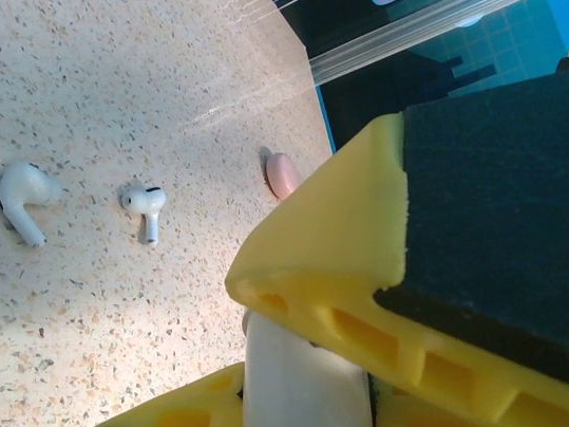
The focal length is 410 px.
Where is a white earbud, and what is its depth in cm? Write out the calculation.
Location: (25, 185)
Edges: (17, 230), (37, 167)
Size in the image = sqrt((37 - 17)**2 + (230 - 167)**2) = 66 px
Physical size ~ 2.5 cm
Distance from the camera = focal length * physical size / size in the image = 410 * 2.5 / 66 = 15.5 cm
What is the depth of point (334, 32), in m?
0.74
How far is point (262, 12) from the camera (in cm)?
56.2
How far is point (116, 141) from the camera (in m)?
0.23
